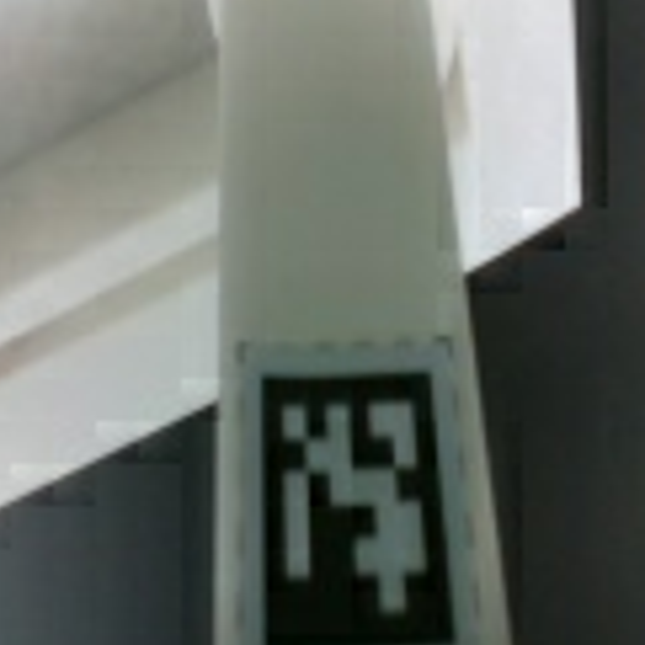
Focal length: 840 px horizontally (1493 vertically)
Find the difference in distance from the camera, the surface at (519, 279) versus the surface at (103, 205).
Looks like 48 mm.
What distance separates the surface at (18, 423) from the camera?
182 mm or so.
So how far away from us is the surface at (2, 279) in this picture?
That's 173 mm.
what is distance of the surface at (39, 50) to the camera
Maybe 177 mm.
Work out how far the surface at (519, 594) is from the camera's viewpoint.
Looks like 275 mm.
